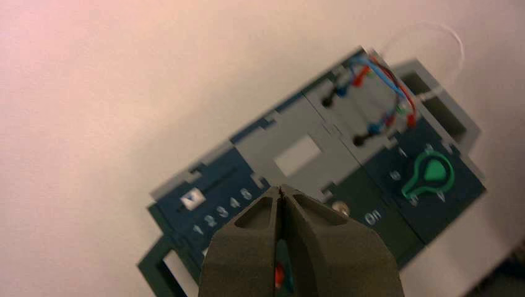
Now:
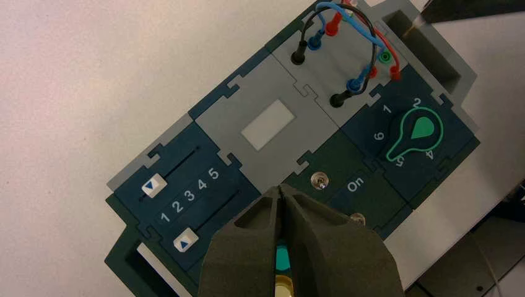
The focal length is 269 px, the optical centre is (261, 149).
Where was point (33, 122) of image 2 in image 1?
[84, 135]
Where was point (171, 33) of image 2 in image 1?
[214, 73]
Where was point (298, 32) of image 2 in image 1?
[329, 81]
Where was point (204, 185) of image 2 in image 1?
[238, 204]
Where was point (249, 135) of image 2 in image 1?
[280, 163]
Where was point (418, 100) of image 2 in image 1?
[430, 146]
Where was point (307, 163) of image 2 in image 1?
[330, 193]
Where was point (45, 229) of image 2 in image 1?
[75, 235]
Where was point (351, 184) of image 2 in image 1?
[369, 216]
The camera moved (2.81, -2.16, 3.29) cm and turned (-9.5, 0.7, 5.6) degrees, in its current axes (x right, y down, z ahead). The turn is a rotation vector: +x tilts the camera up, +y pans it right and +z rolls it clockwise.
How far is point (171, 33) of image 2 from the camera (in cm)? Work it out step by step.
In image 1: (214, 73)
Lens distortion: small
With the camera's turn undone = (214, 73) rotated by (9.5, -0.7, -5.6) degrees = (198, 27)
Disparity in x = 198 - 171 = 27 px
Pixels from centre = 198 - 261 = -63 px
Depth = (focal length · move right - pixels from centre · move ahead) / disparity = (269 · 2.81 - (-63) · 3.29) / 27 = (755.89 - (-207.27)) / 27 = 963.16 / 27 = 35.7 cm
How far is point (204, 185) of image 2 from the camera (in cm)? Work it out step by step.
In image 1: (238, 204)
Lens distortion: small
With the camera's turn undone = (238, 204) rotated by (9.5, -0.7, -5.6) degrees = (238, 161)
Disparity in x = 238 - 204 = 34 px
Pixels from centre = 238 - 261 = -23 px
Depth = (focal length · move right - pixels from centre · move ahead) / disparity = (269 · 2.81 - (-23) · 3.29) / 34 = (755.89 - (-75.67)) / 34 = 831.56 / 34 = 24.5 cm
